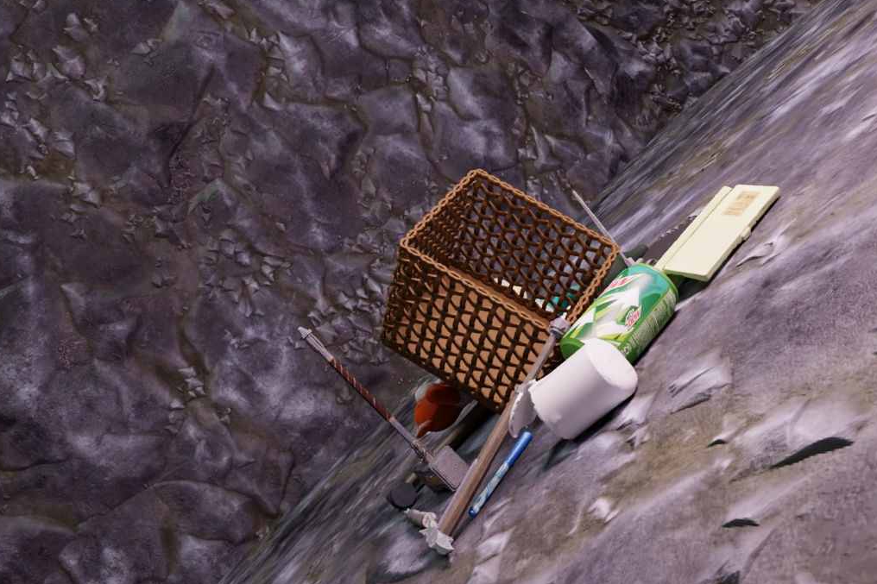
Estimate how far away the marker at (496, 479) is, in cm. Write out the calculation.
Edge pixels: (530, 431), (469, 515)
Physical size across the line of sight ≈ 13.0 cm
Size in pixels = √((530 − 469)² + (515 − 431)²) = 104 px
Focal length ≈ 790 px
Distance = focal length × physical size ÷ size in pixels = 790 × 13.0 ÷ 104 = 98.8 cm
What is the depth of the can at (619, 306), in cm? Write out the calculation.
Edge pixels: (647, 264), (564, 358)
Physical size across the line of sight ≈ 15.2 cm
Size in pixels = √((647 − 564)² + (358 − 264)²) = 125 px
Distance = focal length × physical size ÷ size in pixels = 790 × 15.2 ÷ 125 = 96.1 cm
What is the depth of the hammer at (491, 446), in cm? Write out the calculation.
Edge pixels: (563, 315), (439, 554)
Physical size across the line of sight ≈ 32.4 cm
Size in pixels = √((563 − 439)² + (554 − 315)²) = 269 px
Distance = focal length × physical size ÷ size in pixels = 790 × 32.4 ÷ 269 = 95.2 cm
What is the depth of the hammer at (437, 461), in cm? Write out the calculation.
Edge pixels: (308, 329), (461, 482)
Physical size across the line of sight ≈ 31.9 cm
Size in pixels = √((461 − 308)² + (482 − 329)²) = 216 px
Distance = focal length × physical size ÷ size in pixels = 790 × 31.9 ÷ 216 = 116.7 cm
